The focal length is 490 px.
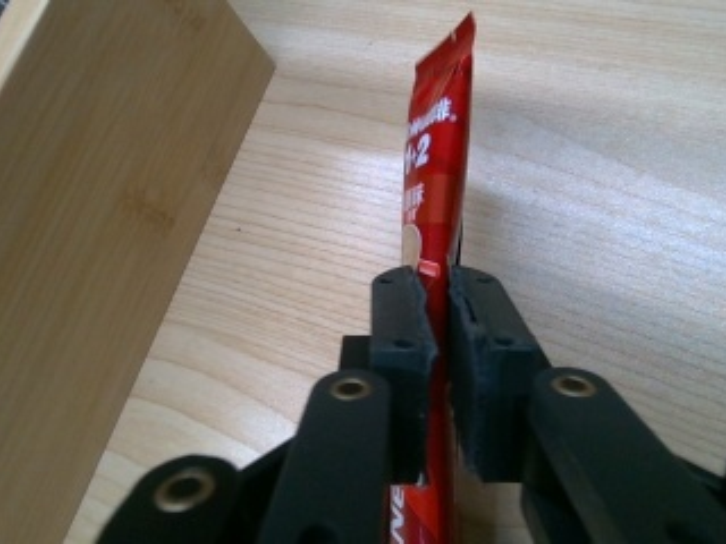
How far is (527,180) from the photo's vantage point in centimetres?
14.2

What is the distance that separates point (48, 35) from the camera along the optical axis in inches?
4.61

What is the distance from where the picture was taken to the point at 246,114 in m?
0.18

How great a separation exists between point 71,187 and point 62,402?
0.06m

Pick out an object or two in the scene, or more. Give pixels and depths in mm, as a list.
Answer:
- sachet [439, 157]: 89 mm

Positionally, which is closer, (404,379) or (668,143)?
(404,379)

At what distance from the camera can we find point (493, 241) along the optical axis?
141 mm

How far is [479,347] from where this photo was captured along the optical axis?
0.07 metres

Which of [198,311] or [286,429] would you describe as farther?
[198,311]

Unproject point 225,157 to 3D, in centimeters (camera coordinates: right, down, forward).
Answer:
(-4.8, -4.0, 17.7)

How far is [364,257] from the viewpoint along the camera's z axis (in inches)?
6.02

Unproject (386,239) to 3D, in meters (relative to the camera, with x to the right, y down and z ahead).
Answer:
(0.008, -0.010, 0.152)

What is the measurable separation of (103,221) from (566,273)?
5.11 inches

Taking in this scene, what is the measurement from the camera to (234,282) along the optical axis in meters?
0.17

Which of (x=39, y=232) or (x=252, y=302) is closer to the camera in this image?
(x=39, y=232)

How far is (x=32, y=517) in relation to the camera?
0.15m

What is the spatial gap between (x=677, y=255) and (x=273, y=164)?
128 mm

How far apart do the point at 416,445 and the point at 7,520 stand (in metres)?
0.14
